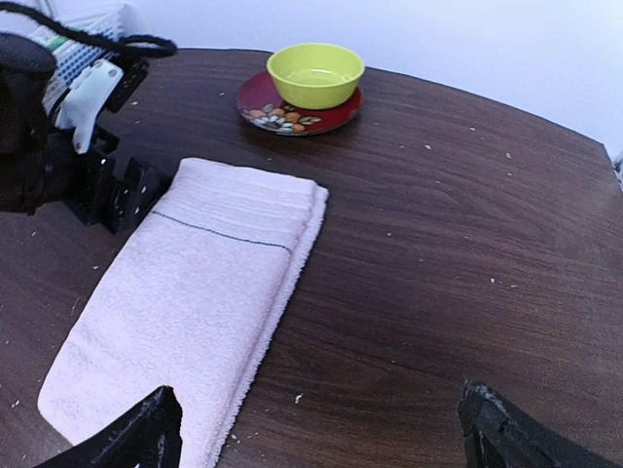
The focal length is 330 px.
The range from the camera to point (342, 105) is 37.3 cm.
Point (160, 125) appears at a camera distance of 38.2 cm.
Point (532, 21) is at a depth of 31.5 cm.
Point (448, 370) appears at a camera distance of 22.9 cm.
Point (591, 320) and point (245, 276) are 33.7 cm apart.
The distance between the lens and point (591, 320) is 24.4 cm.
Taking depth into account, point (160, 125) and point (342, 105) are 23.4 cm apart.
